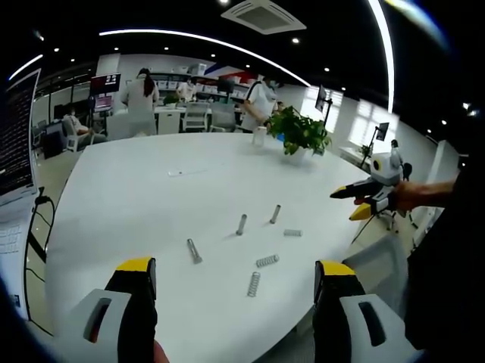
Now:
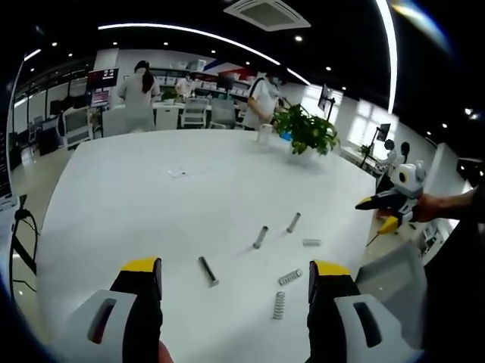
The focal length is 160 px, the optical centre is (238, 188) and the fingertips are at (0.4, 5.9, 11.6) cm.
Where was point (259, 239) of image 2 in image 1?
[240, 226]
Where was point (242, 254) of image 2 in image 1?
[225, 239]
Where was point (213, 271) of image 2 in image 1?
[198, 251]
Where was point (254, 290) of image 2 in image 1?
[232, 269]
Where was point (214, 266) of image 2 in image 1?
[199, 247]
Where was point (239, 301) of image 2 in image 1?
[219, 277]
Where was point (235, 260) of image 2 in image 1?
[219, 244]
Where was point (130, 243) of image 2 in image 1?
[130, 231]
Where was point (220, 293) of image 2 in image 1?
[203, 270]
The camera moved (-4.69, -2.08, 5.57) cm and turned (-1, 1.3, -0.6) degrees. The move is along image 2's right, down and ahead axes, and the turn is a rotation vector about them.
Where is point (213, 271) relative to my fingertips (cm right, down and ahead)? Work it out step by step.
In image 1: (198, 251)
Lens distortion: too large to triangulate
Estimated depth ≈ 25.3 cm
Right of the camera ≈ -4.5 cm
Down from the camera ≈ 14.8 cm
Offset = (right, down, depth) - fingertips = (-4.5, 14.8, 25.3) - (0.4, 5.9, 11.6) = (-4.9, 8.9, 13.7) cm
Between the fingers? no
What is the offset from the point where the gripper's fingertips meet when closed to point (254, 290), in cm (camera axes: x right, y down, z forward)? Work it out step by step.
In image 1: (232, 269)
Lens distortion: too large to triangulate
Estimated depth ≈ 23.6 cm
Right of the camera ≈ 2.7 cm
Down from the camera ≈ 17.6 cm
Offset = (right, down, depth) - fingertips = (2.7, 17.6, 23.6) - (0.4, 5.9, 11.6) = (2.3, 11.7, 12.0) cm
Between the fingers? no
